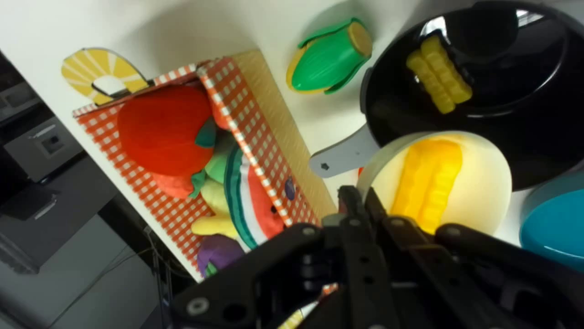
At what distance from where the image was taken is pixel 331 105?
12.53 inches

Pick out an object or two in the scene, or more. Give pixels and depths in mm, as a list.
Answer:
- yellow toy [426,183]: 182 mm
- black pot [507,116]: 241 mm

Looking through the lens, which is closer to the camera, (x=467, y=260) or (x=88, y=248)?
(x=467, y=260)

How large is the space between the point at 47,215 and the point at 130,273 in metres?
0.916

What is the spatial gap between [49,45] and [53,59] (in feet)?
0.067

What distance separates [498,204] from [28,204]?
1857 millimetres

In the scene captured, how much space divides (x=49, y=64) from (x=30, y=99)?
1.728 metres

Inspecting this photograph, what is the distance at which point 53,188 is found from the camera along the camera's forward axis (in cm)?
160.3

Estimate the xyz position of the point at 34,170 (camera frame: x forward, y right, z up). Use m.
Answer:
(1.609, -1.241, -0.025)

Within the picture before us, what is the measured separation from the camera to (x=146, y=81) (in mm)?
244

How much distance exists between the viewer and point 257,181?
28.6cm

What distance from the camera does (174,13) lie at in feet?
1.043

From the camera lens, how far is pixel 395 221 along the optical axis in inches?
5.07

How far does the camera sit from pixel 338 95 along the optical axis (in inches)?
12.13

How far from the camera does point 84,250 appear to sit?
2127 mm

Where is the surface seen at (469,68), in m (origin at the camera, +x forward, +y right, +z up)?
(0.242, 0.127, 0.069)

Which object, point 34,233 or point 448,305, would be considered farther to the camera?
point 34,233

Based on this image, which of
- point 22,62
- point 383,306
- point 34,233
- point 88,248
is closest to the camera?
point 383,306
